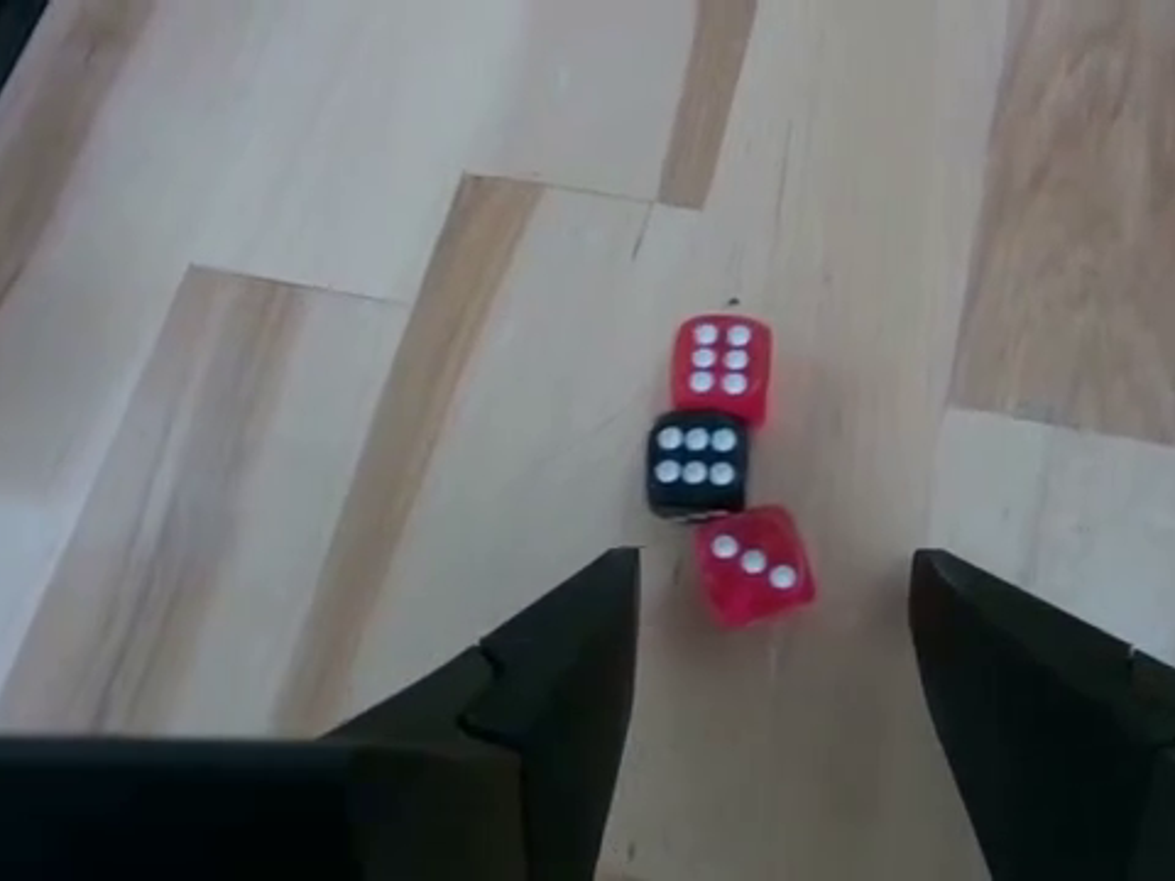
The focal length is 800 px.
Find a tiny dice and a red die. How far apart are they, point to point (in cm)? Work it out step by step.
Tiny dice: at (696, 441), depth ≈ 10.8 cm
Red die: at (757, 576), depth ≈ 10.4 cm
Gap across the image ≈ 1.9 cm
Depth gap = 10.8 - 10.4 = 0.4 cm
Distance = √(gap across the image² + depth gap²) = √(1.9² + 0.4²) = 1.9 cm
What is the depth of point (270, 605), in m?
0.121
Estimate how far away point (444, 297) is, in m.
0.133
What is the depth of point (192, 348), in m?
0.135
